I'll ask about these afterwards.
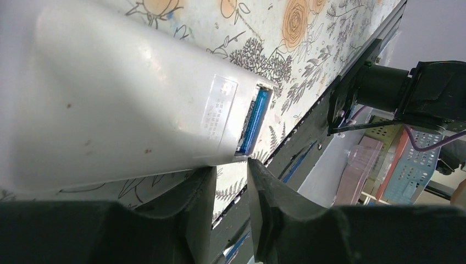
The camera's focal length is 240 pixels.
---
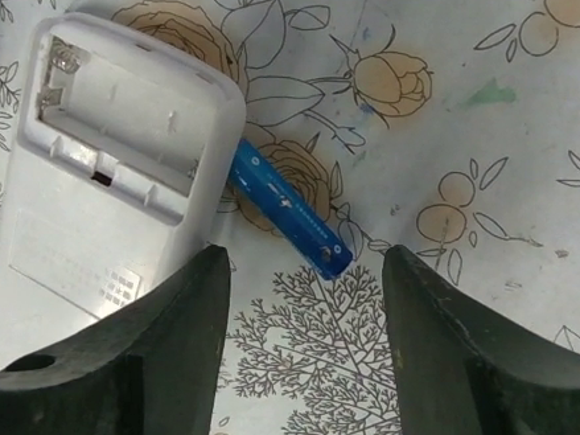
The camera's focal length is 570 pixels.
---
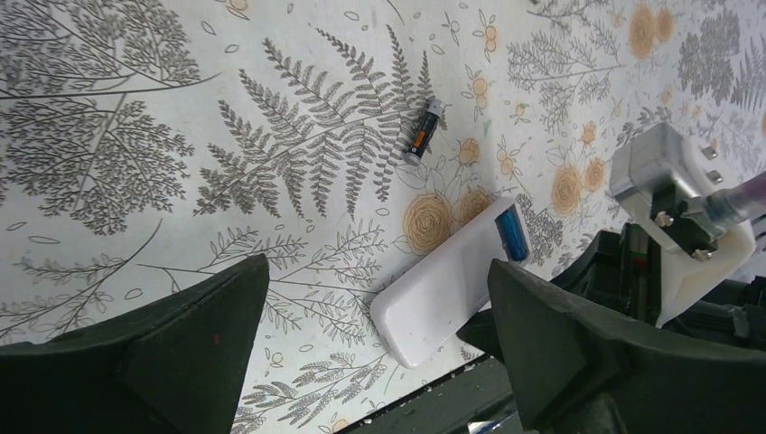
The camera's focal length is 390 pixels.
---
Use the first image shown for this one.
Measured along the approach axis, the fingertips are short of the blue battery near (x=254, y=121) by two centimetres.
